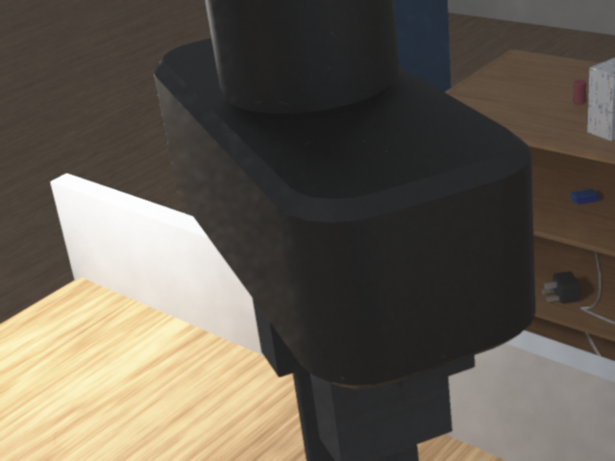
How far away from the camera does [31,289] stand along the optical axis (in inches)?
102.73

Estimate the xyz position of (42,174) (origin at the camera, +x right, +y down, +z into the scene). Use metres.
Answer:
(-0.804, -0.171, 3.202)

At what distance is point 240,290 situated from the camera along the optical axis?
895 mm

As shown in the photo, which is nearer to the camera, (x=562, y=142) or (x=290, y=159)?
(x=290, y=159)

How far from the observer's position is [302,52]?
248 millimetres

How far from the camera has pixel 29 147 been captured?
339.5 centimetres

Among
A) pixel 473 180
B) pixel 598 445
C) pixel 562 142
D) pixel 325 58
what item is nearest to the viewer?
pixel 473 180

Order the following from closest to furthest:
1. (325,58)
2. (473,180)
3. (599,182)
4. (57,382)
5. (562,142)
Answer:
(473,180)
(325,58)
(57,382)
(562,142)
(599,182)

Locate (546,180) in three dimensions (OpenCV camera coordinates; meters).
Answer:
(0.370, -0.078, 1.633)

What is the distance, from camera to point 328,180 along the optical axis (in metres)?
0.226

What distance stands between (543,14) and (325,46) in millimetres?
3822

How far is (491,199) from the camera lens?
224 mm

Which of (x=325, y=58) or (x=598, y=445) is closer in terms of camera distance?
(x=325, y=58)

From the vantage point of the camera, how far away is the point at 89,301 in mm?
1024

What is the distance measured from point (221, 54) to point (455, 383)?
549 millimetres

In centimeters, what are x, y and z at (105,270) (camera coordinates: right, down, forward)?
(-19.7, 3.9, 102.8)

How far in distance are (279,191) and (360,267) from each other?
0.025 metres

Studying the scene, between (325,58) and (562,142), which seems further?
(562,142)

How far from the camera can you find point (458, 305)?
233 mm

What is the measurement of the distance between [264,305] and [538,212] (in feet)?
4.368

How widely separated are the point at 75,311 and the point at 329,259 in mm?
825

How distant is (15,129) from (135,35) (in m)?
0.932

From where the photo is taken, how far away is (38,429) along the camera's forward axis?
85.8 cm
